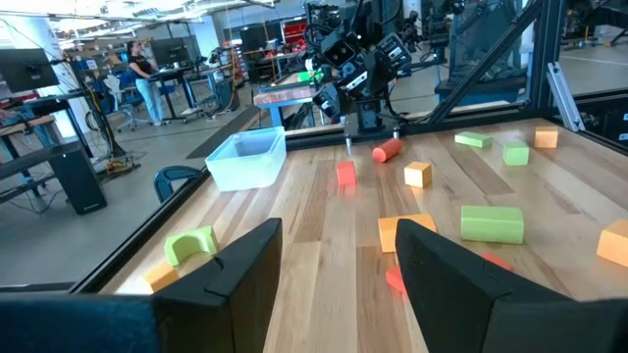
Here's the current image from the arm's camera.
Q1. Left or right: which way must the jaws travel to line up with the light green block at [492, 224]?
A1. Right

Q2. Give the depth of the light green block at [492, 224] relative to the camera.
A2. 338mm

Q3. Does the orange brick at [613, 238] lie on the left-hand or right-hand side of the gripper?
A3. Right

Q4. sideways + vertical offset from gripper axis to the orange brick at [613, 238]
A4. 262mm to the right and 94mm down

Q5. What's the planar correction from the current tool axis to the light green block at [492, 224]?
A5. 178mm to the right and 105mm down

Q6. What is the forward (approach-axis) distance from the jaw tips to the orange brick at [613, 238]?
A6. 157mm

